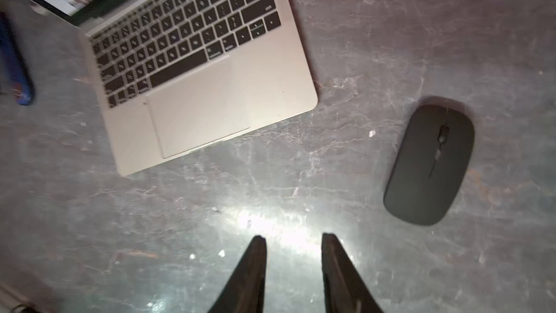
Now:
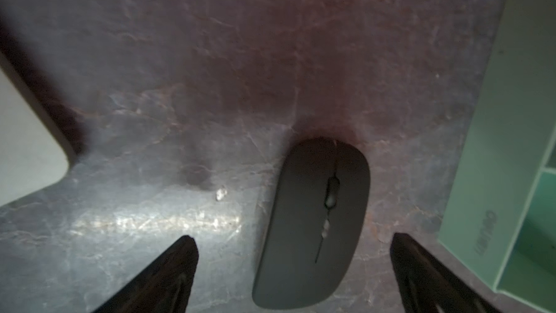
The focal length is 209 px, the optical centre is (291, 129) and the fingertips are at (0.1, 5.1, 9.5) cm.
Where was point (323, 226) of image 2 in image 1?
[436, 153]
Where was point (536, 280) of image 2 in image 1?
out of view
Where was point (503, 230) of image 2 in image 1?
out of view
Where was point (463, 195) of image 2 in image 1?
out of view
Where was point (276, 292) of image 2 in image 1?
[399, 199]
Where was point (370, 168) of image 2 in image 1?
[477, 135]
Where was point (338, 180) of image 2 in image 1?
[448, 127]
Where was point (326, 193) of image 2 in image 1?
[439, 133]
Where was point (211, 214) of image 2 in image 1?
[365, 145]
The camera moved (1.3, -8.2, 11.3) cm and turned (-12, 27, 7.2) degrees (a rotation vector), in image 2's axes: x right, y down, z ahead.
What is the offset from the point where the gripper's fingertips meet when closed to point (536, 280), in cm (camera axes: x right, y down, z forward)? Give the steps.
In image 1: out of view, so can't triangulate
Depth by eye ≈ 14.2 cm
Right of the camera ≈ 16.7 cm
Down from the camera ≈ 9.6 cm
From the fingertips = (right, down, depth) - fingertips = (16.7, 9.6, 14.2) - (0.1, 5.1, 9.5) = (16.6, 4.5, 4.7) cm
If I closed now, would that point be between the fingertips? no
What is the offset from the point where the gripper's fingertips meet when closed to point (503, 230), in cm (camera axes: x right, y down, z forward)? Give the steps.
In image 1: out of view, so can't triangulate
Depth by eye ≈ 12.8 cm
Right of the camera ≈ 13.0 cm
Down from the camera ≈ 5.9 cm
From the fingertips = (right, down, depth) - fingertips = (13.0, 5.9, 12.8) - (0.1, 5.1, 9.5) = (12.9, 0.8, 3.3) cm
If I closed now, would that point be between the fingertips? no
